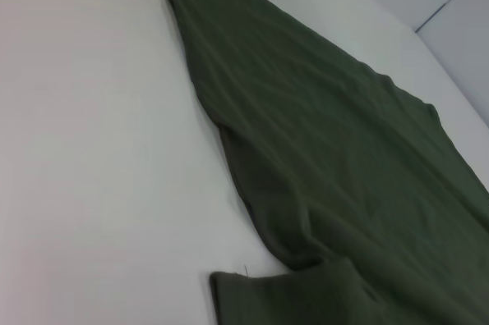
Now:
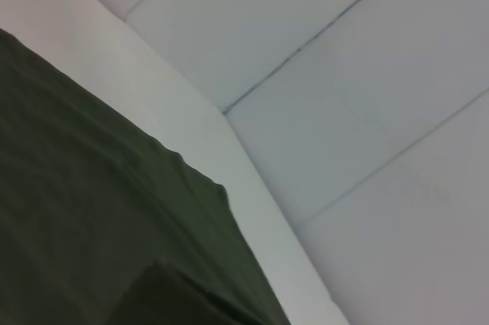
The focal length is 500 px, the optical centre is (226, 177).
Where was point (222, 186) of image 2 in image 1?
[431, 105]
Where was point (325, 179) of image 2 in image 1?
out of view
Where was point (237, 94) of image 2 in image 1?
[431, 9]
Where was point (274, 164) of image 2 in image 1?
[479, 80]
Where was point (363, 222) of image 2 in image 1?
out of view
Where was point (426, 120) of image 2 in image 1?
out of view
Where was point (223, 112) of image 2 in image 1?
[416, 31]
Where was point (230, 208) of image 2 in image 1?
[442, 127]
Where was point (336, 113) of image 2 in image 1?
out of view
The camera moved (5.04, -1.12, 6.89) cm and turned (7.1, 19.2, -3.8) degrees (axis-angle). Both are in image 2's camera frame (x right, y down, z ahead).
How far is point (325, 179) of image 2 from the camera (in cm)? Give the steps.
In image 1: out of view, so can't triangulate
Depth ≈ 111.8 cm
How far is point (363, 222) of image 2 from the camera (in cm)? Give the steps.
In image 1: out of view, so can't triangulate
Depth ≈ 103.8 cm
